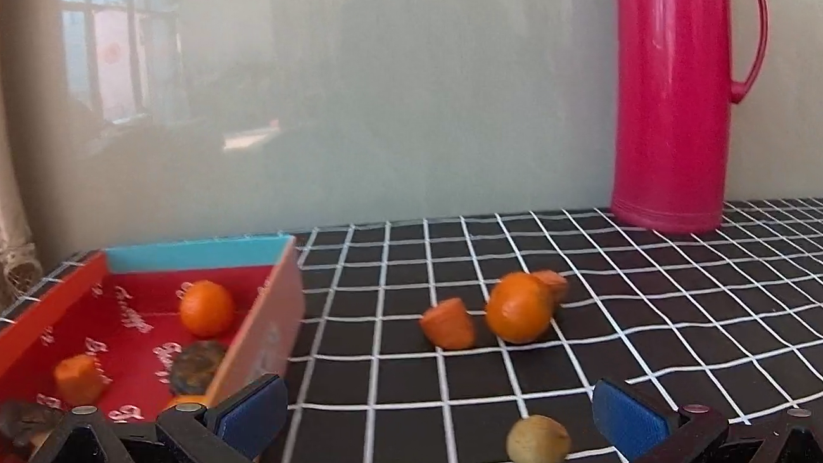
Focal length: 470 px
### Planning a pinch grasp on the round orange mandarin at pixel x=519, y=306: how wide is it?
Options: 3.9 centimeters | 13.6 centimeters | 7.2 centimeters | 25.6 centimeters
3.9 centimeters

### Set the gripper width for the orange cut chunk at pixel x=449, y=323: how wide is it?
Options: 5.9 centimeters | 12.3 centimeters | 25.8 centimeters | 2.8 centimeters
2.8 centimeters

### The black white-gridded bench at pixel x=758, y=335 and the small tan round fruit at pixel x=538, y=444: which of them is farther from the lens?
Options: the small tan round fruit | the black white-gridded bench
the black white-gridded bench

